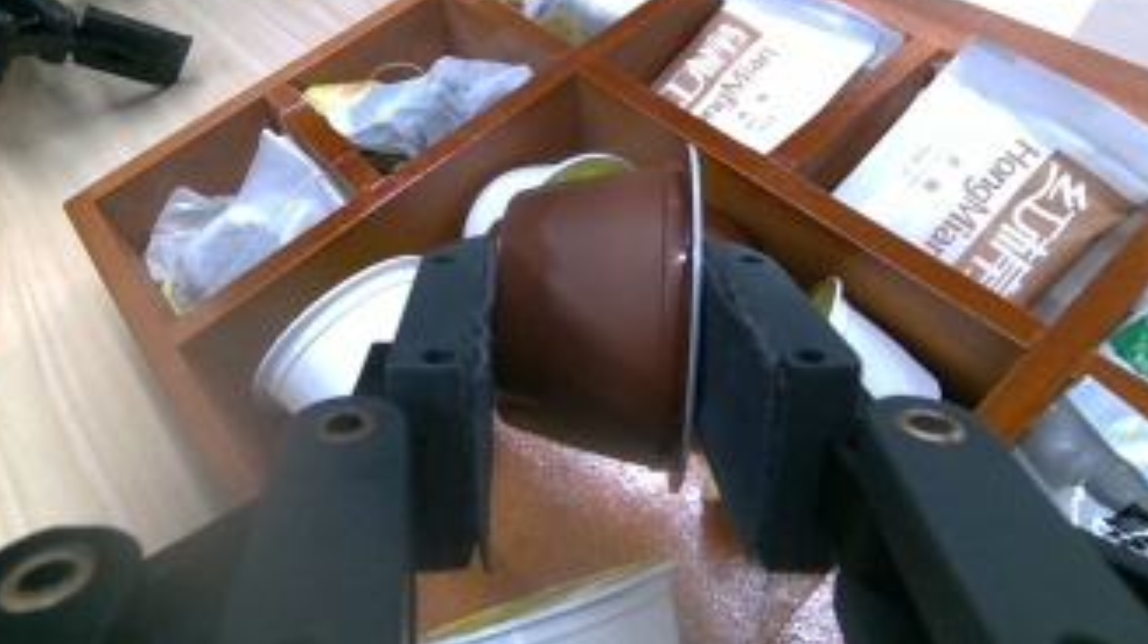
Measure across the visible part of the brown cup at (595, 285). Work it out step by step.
True size ≈ 3.8 cm
Edge pixels: (595, 180), (595, 449)
Size in pixels = 449 - 180 = 269 px
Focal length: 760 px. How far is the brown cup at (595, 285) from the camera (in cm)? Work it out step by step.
Depth = focal length × true size / size in pixels = 760 × 3.8 / 269 = 10.7 cm
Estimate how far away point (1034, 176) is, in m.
0.17
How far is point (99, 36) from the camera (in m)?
0.29
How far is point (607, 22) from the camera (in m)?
0.22
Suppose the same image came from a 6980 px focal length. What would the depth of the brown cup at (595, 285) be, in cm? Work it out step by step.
Depth = focal length × true size / size in pixels = 6980 × 3.8 / 269 = 98.6 cm
